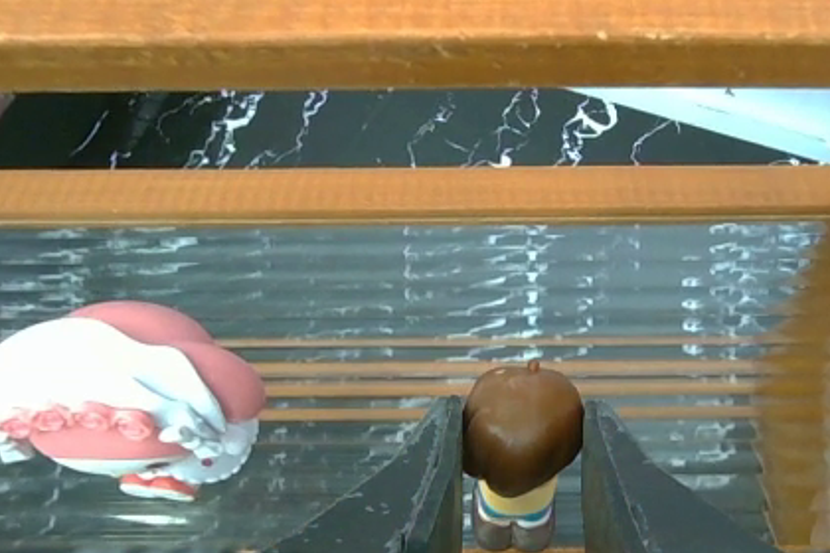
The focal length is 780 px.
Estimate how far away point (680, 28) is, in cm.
8.7
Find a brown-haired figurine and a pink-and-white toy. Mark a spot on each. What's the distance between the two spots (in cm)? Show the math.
Brown-haired figurine: at (522, 411), depth ≈ 13.7 cm
Pink-and-white toy: at (123, 392), depth ≈ 15.3 cm
Offset in the image plane ≈ 7.9 cm
Depth offset = 15.3 − 13.7 = 1.6 cm
Distance = √(offset in the image plane² + depth offset²) = √(7.9² + 1.6²) = 8.1 cm
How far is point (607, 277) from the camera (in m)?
0.240
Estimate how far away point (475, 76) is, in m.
0.091
